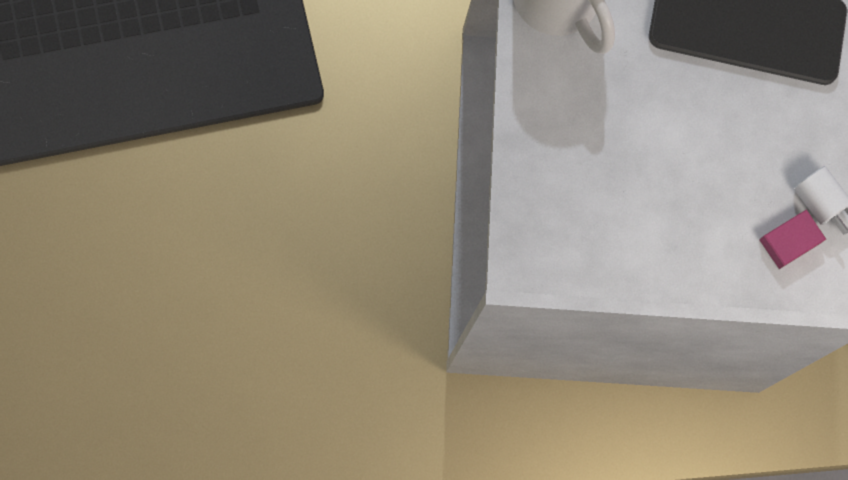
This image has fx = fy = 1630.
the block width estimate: 0.03 m.
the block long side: 0.04 m.
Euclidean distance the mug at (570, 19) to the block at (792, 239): 0.24 m.
